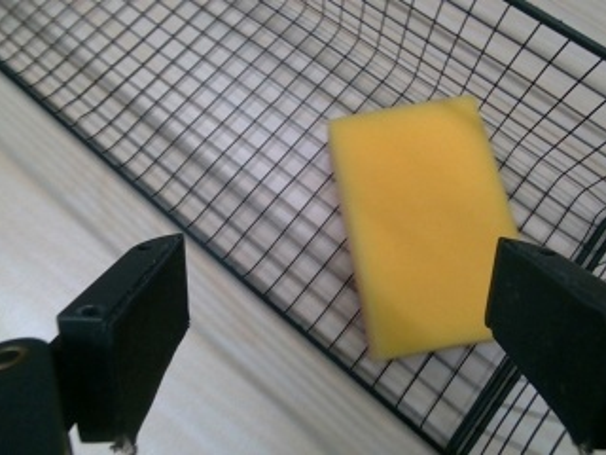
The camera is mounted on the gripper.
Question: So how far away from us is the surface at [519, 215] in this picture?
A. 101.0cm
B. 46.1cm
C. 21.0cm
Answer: C.

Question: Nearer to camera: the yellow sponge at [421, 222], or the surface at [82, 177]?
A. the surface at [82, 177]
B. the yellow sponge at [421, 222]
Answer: B.

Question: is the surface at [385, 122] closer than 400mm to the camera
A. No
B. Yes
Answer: B.

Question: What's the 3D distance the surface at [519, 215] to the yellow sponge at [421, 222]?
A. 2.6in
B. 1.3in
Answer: A.

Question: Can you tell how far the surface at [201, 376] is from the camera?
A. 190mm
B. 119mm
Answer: A.

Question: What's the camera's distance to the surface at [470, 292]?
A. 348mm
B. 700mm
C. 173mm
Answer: C.

